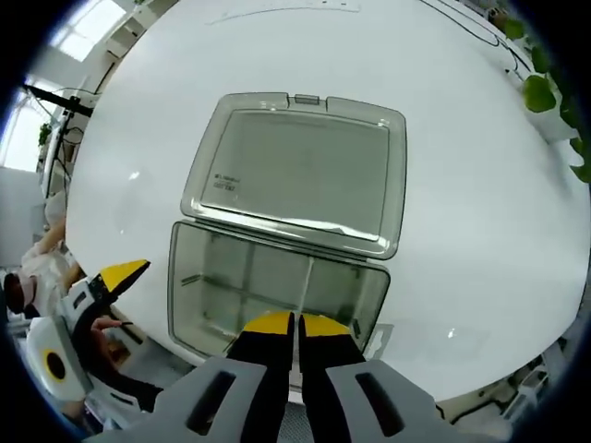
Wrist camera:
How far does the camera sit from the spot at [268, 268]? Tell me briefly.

I'd estimate 0.165 meters.

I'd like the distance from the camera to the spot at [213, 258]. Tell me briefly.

The camera is 0.173 meters from the spot at [213, 258].

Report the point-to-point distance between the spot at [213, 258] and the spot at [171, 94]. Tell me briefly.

Roughly 0.248 meters.

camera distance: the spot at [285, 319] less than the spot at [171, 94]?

Yes.

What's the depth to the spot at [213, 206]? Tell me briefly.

I'd estimate 0.141 meters.

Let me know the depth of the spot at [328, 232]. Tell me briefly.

Roughly 0.129 meters from the viewpoint.

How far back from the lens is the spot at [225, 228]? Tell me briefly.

Around 0.131 meters.

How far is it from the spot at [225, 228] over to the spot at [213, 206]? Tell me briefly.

Somewhere around 0.025 meters.

